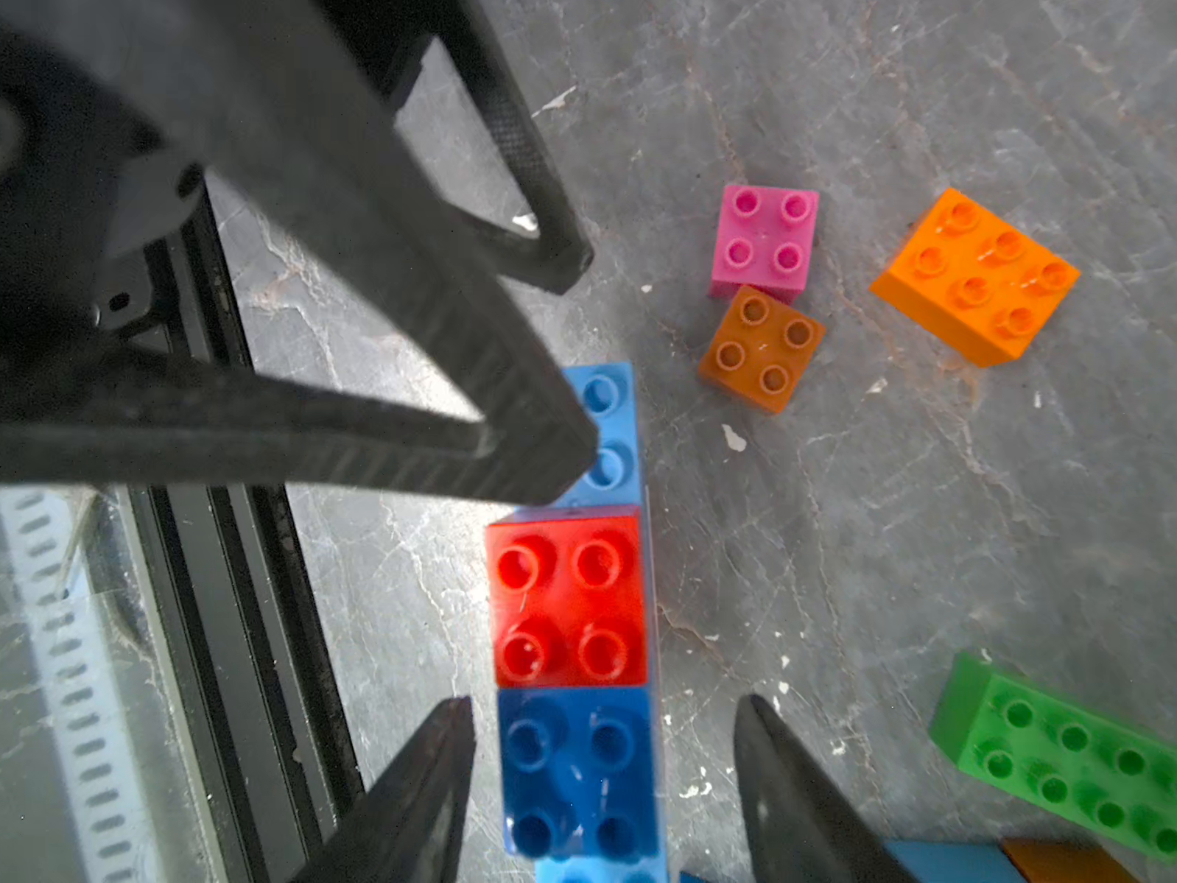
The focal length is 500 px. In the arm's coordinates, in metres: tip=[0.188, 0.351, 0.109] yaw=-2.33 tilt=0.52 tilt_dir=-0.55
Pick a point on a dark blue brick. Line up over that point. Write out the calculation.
Dark blue brick: at (579, 763)
Where the gripper would land: (603, 722)
Error right in the picture: about -0.004 m
Error up in the picture: about -0.006 m
Picture right, in the arm's axes = (cos(yaw), sin(yaw)) = (cos(-2.33), sin(-2.33)) = (-0.688, -0.725)
Picture up, in the arm's axes = (-sin(yaw), cos(yaw)) = (0.725, -0.688)
Move = error right * picture right + error up * picture up = -0.004 * (-0.688, -0.725) + (-0.006) * (0.725, -0.688) = (-0.002, 0.007) m
Goal = tip + move = (0.188, 0.351) + (-0.002, 0.007) = (0.186, 0.358) m
Length of the move = sqrt((-0.002)^2 + 0.007^2) = 0.007 m
Lined up already (within 0.02 m)? 0.007 < 0.02, so yes
